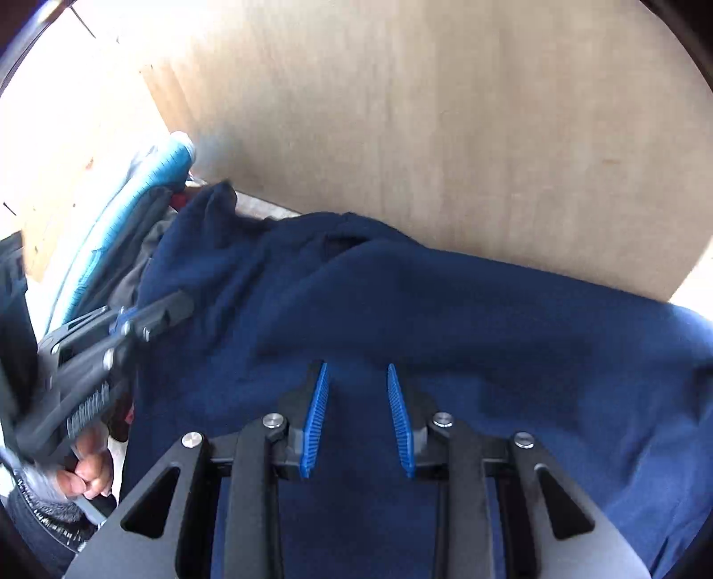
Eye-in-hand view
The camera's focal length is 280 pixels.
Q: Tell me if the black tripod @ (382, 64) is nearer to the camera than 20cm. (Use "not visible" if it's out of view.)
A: not visible
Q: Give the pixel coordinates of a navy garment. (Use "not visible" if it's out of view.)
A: (401, 303)
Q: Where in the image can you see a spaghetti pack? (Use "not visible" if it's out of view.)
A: not visible
